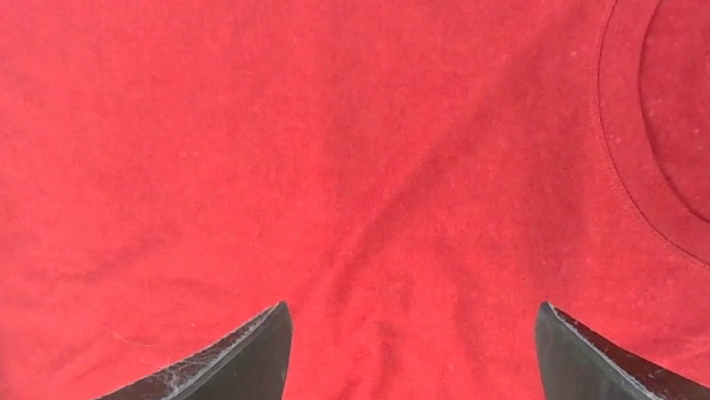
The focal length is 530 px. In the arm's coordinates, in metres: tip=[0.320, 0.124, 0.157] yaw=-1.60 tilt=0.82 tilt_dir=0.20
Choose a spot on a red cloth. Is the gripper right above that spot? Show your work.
Red cloth: at (415, 134)
Where the gripper would land: (475, 264)
Offset right in the picture ~ -0.033 m
Offset up in the picture ~ 0.072 m
Picture right, in the arm's axes = (cos(yaw), sin(yaw)) = (cos(-1.60), sin(-1.60)) = (-0.029, -1.000)
Picture up, in the arm's axes = (-sin(yaw), cos(yaw)) = (1.000, -0.029)
Move = offset right * picture right + offset up * picture up = -0.033 * (-0.029, -1.000) + 0.072 * (1.000, -0.029) = (0.073, 0.031) m
Target = tip + move = (0.320, 0.124) + (0.073, 0.031) = (0.393, 0.155) m
Length of the move = sqrt(0.073**2 + 0.031**2) = 0.079 m
Lined up (within 0.02 m)? 0.079 >= 0.02, so no
